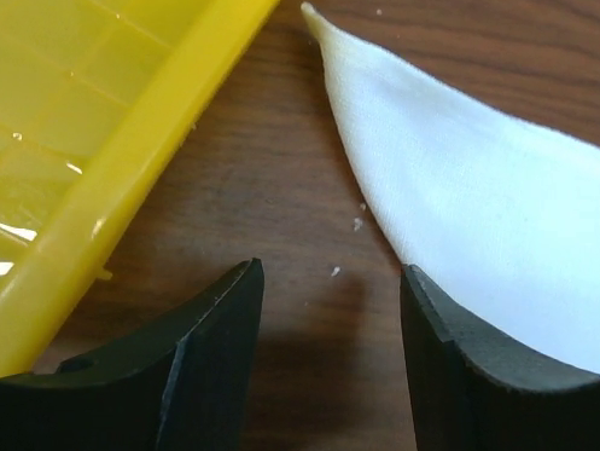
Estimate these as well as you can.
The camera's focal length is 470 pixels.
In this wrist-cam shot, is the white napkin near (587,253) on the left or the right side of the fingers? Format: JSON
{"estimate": "right"}
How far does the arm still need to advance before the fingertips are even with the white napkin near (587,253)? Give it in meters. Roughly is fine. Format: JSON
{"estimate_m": 0.04}
